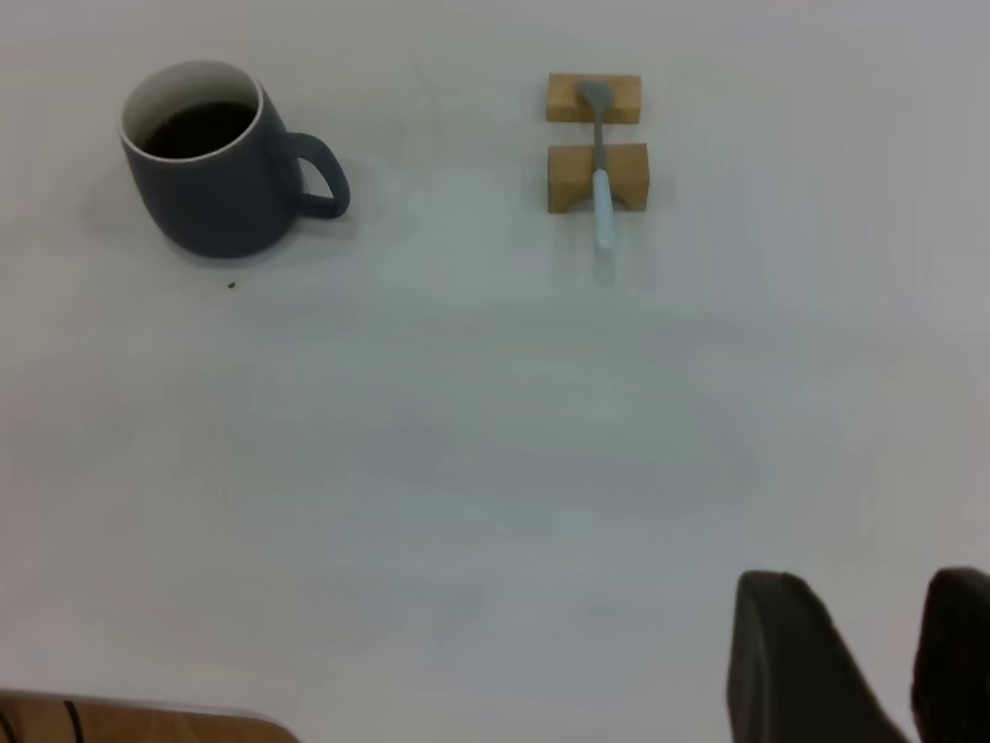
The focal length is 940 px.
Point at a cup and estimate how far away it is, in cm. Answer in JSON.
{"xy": [217, 180], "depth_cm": 53.2}
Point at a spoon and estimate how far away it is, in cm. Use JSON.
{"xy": [599, 171], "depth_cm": 57.6}
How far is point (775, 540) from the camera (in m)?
0.490
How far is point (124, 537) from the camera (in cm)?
49.5
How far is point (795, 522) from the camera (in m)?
0.495
